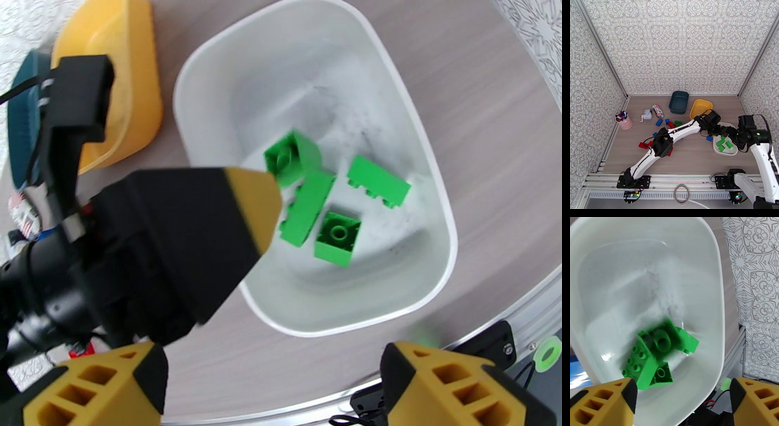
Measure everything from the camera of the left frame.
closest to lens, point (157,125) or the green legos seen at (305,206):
green legos seen at (305,206)
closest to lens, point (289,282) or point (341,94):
point (341,94)
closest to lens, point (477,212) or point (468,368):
point (468,368)
